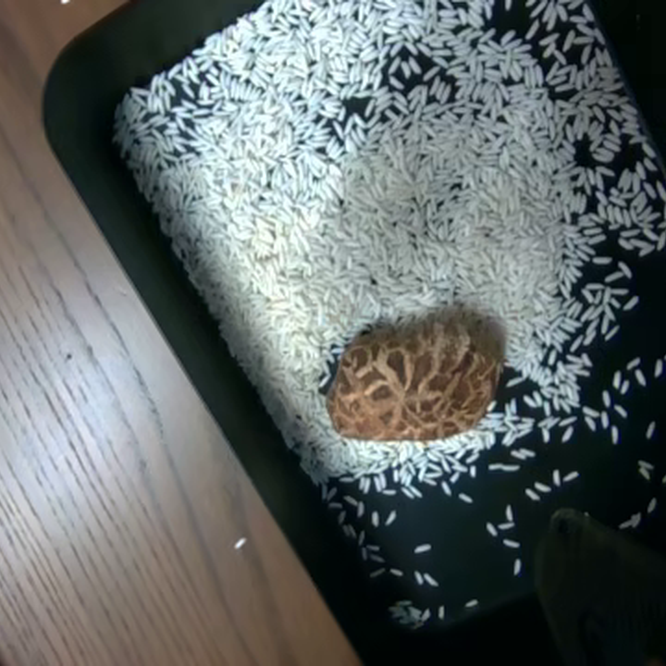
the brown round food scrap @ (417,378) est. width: 4 centimeters
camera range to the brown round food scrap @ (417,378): 21 centimeters
